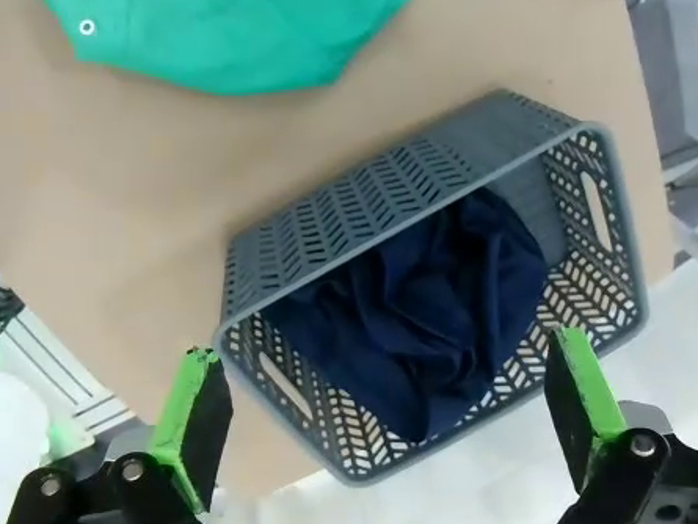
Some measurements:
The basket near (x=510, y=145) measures 302 mm across.
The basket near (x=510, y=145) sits 376 mm from the camera.
